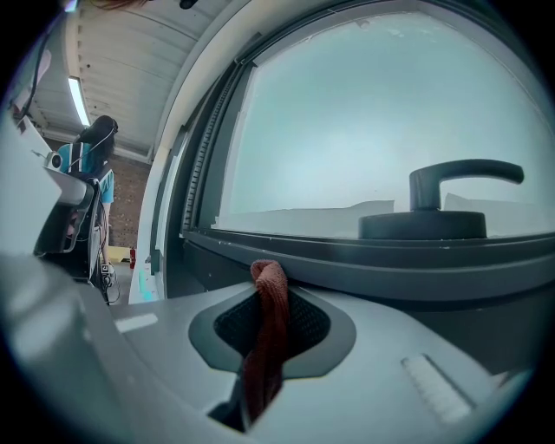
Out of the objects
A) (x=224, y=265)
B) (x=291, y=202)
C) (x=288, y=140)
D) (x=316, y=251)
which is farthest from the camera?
(x=288, y=140)

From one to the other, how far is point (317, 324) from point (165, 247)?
1.269 feet

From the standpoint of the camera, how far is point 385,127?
0.394 feet

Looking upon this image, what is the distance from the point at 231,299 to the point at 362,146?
20.6cm

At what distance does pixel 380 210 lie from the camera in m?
0.118

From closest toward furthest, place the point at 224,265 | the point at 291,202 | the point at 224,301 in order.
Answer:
the point at 224,301, the point at 224,265, the point at 291,202

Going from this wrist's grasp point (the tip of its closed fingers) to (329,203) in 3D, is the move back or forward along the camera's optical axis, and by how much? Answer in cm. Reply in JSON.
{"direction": "forward", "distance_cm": 5.2}

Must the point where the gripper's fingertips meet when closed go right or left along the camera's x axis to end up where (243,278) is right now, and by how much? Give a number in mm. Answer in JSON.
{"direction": "left", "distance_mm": 34}

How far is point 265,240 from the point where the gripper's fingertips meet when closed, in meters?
0.040

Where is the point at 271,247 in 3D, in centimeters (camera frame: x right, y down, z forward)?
(-0.6, 2.9, 12.4)

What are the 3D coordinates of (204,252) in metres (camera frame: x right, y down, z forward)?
(-0.128, 0.061, 0.207)

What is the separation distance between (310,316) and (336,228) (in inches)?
4.10

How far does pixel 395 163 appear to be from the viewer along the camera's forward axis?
0.370 feet

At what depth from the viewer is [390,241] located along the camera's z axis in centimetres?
7.9

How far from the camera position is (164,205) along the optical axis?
4.660 ft

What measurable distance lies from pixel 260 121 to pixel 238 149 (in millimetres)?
96

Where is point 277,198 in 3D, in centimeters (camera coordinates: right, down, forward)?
(-0.2, -3.2, 21.5)

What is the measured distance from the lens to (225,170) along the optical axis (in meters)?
0.346

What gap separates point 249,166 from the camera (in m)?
0.283

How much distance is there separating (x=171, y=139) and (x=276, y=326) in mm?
2984

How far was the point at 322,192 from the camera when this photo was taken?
0.167 meters

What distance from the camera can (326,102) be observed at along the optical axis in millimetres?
178

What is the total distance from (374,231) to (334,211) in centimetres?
6.3

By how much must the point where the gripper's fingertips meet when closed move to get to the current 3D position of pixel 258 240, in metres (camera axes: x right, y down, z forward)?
(-0.014, -0.028, 0.032)

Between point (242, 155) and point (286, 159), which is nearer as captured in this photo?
point (286, 159)

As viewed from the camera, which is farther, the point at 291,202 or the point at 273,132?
the point at 273,132
